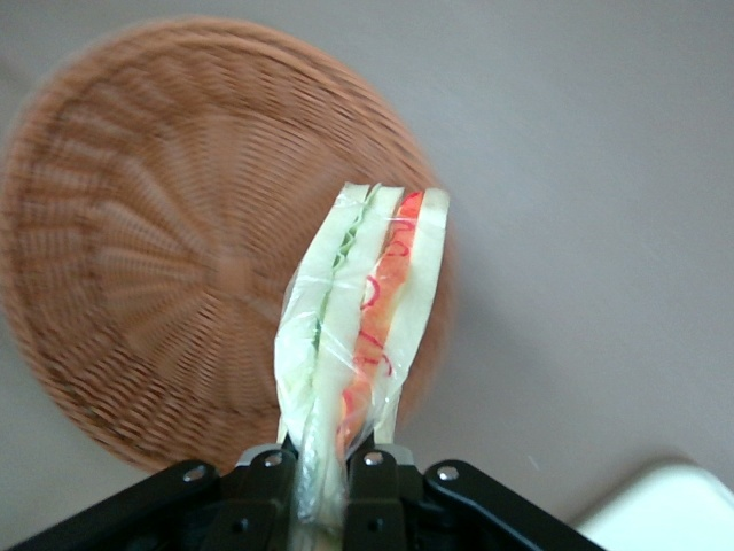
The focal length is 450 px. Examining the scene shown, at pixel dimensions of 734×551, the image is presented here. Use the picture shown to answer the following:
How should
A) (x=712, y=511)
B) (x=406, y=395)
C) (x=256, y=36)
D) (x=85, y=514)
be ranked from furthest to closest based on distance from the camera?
1. (x=712, y=511)
2. (x=406, y=395)
3. (x=256, y=36)
4. (x=85, y=514)

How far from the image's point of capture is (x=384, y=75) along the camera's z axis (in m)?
0.285

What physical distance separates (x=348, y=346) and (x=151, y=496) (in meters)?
0.061

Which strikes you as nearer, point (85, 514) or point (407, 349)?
point (85, 514)

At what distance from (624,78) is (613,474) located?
0.895 ft

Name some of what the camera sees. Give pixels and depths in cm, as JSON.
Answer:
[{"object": "sandwich", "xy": [365, 333], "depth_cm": 13.5}, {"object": "basket", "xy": [150, 264], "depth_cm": 31.8}]

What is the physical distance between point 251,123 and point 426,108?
0.113 m

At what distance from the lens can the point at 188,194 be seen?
30.5cm

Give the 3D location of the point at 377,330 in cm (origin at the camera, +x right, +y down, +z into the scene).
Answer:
(0.2, 1.5, 13.6)

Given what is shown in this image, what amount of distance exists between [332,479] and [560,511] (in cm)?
29.8

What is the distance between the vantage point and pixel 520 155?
11.27 inches

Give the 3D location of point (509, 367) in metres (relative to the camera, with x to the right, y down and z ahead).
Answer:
(0.100, 0.062, 0.317)

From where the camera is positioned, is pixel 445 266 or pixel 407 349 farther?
pixel 445 266

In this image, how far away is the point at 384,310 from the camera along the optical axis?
0.460 feet

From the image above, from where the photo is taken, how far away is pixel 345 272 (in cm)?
14.7

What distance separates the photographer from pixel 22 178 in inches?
10.74

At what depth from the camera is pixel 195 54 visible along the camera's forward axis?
250 mm

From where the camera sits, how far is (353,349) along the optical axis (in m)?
0.131
